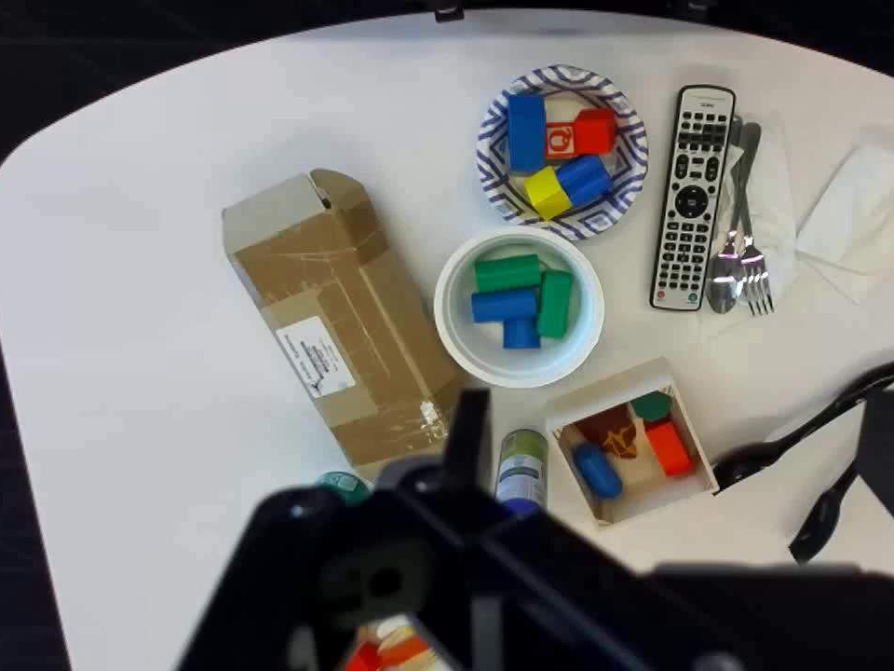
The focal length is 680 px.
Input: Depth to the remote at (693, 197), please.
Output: I'd estimate 64.0 cm.
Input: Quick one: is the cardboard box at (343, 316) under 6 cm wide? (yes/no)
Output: No.
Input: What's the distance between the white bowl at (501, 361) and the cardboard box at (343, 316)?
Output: About 15.4 cm, straight-line.
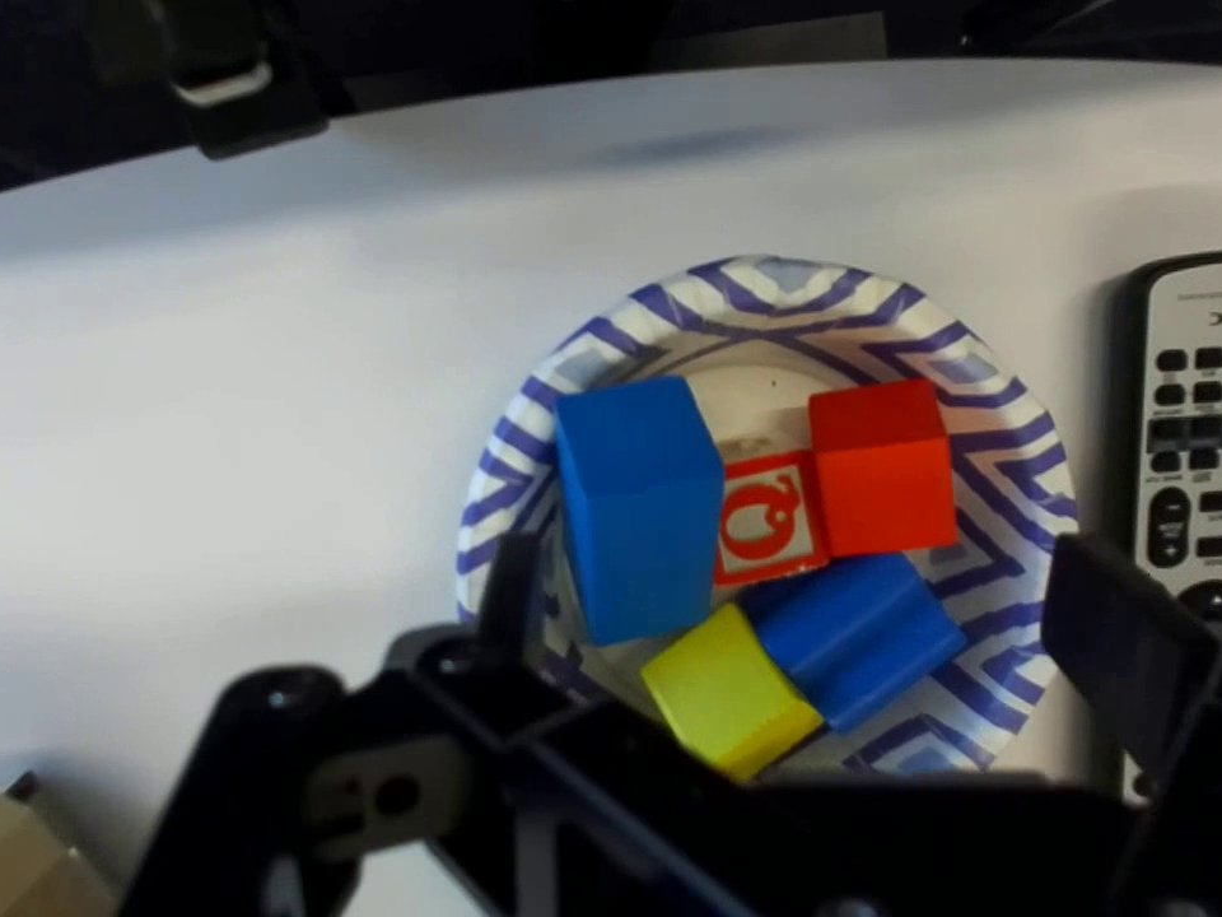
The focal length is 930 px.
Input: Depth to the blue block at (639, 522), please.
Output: I'd estimate 21.3 cm.
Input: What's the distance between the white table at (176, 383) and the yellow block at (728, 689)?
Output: About 16.1 cm, straight-line.
